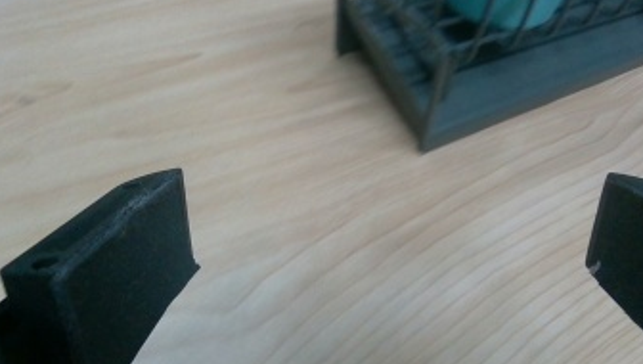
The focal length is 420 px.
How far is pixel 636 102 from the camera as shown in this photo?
0.787 feet

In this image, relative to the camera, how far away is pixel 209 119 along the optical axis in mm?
222

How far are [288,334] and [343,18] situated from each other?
0.584 feet

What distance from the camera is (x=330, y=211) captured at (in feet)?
0.62

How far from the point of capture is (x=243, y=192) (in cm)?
19.3

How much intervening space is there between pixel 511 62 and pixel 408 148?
0.08 metres

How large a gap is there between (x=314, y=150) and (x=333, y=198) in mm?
31

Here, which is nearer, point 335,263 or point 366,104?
point 335,263

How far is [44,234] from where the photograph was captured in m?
0.18

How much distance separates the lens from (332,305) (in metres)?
0.16

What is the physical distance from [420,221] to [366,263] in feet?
0.11

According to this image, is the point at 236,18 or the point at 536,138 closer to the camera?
the point at 536,138

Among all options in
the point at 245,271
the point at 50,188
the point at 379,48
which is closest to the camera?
the point at 245,271

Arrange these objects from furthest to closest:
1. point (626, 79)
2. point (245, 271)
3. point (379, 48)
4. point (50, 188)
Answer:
1. point (626, 79)
2. point (379, 48)
3. point (50, 188)
4. point (245, 271)

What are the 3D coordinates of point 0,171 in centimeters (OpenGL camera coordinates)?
(-14.6, 0.5, -19.9)

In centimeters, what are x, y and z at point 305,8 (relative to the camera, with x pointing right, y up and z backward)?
(-1.1, 12.4, -29.5)

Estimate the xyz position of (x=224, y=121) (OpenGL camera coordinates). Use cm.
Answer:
(-5.0, 3.2, -22.2)

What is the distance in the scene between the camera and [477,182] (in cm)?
19.9

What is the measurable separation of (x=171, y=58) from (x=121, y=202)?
0.672ft

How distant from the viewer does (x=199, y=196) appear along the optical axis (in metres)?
0.19

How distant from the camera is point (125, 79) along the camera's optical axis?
0.791ft

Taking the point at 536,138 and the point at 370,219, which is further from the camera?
the point at 536,138

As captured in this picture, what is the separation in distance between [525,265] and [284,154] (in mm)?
122
